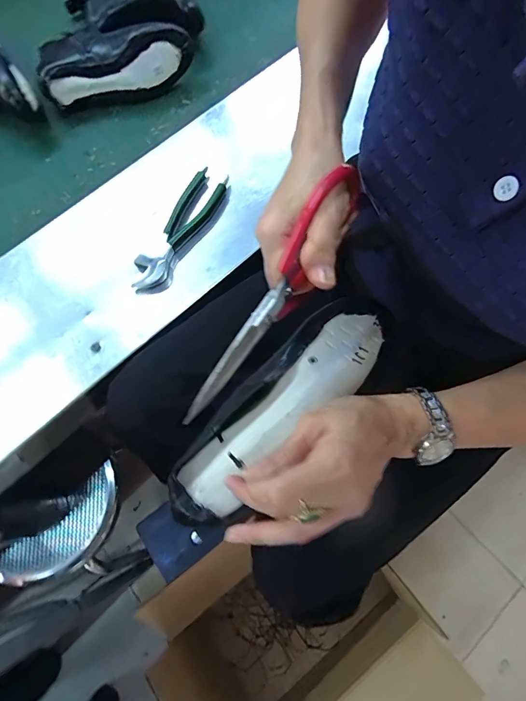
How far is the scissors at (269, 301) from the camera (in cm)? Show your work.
Edges: (347, 163), (187, 424)
True size parallel to the image plane ≈ 21.6 cm
Apparent size = √((347 − 187)² + (424 − 163)²) = 306 px
Focal length ≈ 370 px
Distance from the camera = focal length × true size / apparent size = 370 × 21.6 / 306 = 26.1 cm
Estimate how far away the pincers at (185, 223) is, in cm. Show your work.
Edges: (209, 177), (134, 290)
True size parallel to the image plane ≈ 17.7 cm
Apparent size = √((209 − 134)² + (290 − 177)²) = 136 px
Distance from the camera = focal length × true size / apparent size = 370 × 17.7 / 136 = 48.2 cm
